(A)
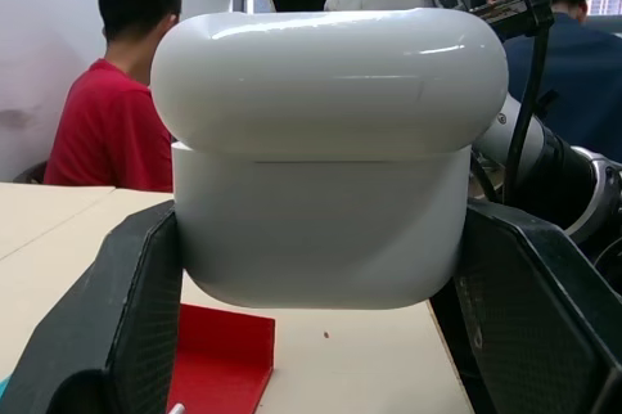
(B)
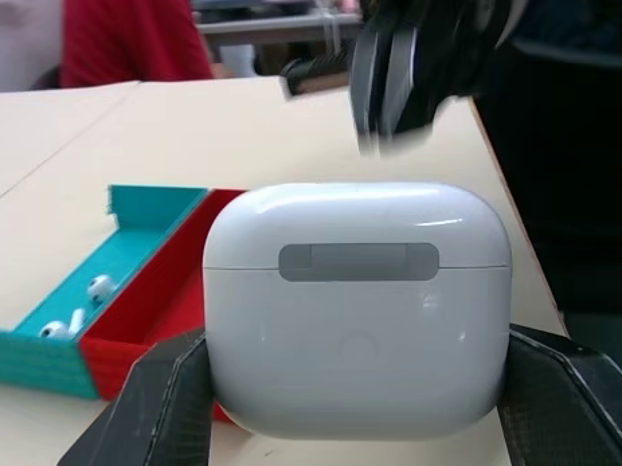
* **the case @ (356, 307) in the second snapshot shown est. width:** 2 in
